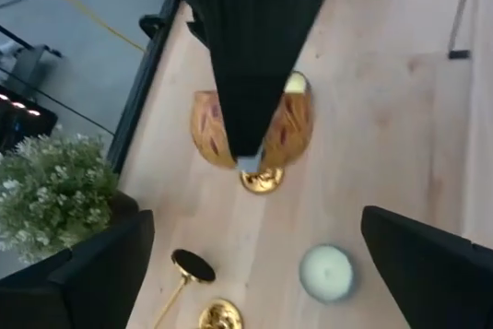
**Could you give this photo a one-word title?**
Tabletop

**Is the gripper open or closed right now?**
It's open

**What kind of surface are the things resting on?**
They are on a light wooden tabletop.

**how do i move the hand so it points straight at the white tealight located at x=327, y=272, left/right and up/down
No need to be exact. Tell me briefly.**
Translate 97 mm to the right and 164 mm down.

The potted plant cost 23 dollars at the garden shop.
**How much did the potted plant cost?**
The potted plant cost 23 dollars.

